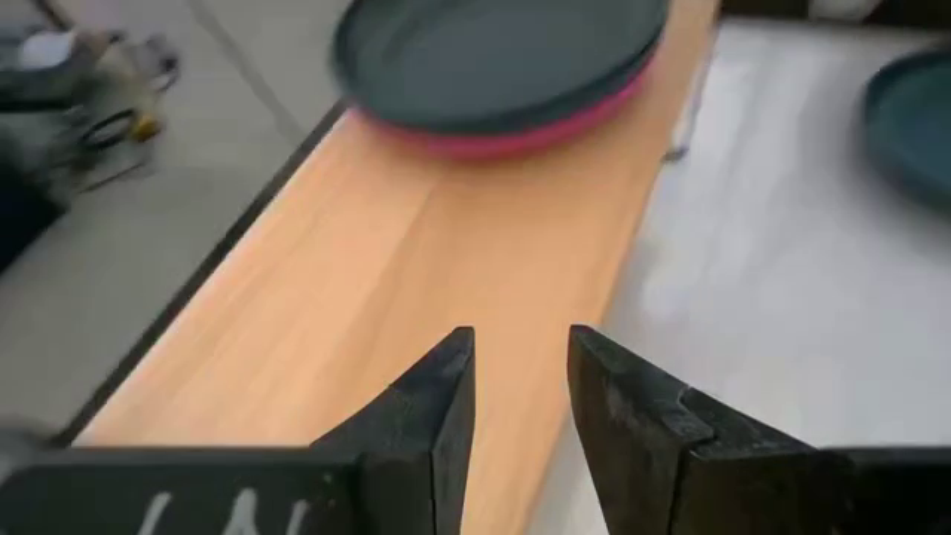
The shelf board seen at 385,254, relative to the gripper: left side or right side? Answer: left
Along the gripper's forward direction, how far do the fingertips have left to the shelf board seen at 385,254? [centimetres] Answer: 13.4 centimetres
